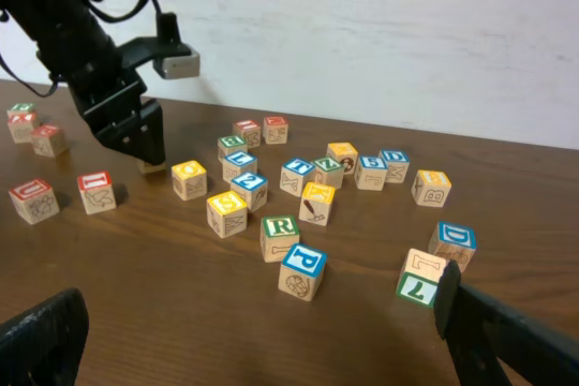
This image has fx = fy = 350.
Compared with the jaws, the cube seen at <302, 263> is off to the right.
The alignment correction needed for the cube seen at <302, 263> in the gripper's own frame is 3.5 centimetres to the right and 9.7 centimetres down.
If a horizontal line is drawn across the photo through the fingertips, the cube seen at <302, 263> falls above it.
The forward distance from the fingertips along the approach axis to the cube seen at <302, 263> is 15.8 centimetres.
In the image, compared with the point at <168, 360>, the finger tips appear higher.
